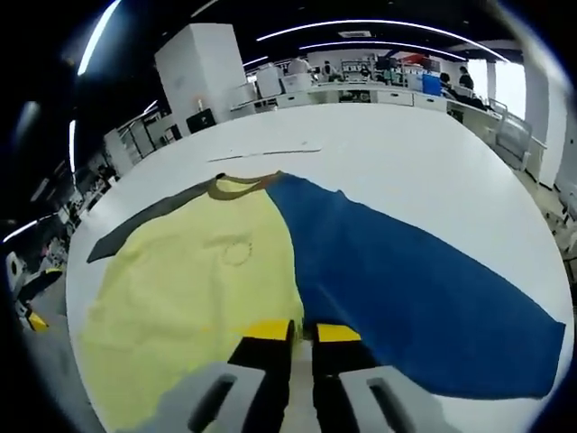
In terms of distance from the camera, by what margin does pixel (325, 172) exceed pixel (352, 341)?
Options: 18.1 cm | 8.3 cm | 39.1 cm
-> 18.1 cm
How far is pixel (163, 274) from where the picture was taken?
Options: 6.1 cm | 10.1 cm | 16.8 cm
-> 16.8 cm
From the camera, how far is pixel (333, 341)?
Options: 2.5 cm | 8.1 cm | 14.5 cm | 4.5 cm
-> 8.1 cm
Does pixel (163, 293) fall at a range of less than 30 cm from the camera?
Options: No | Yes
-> Yes
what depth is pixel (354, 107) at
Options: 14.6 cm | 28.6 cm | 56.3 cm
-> 56.3 cm
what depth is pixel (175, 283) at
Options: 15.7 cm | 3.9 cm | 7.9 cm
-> 15.7 cm
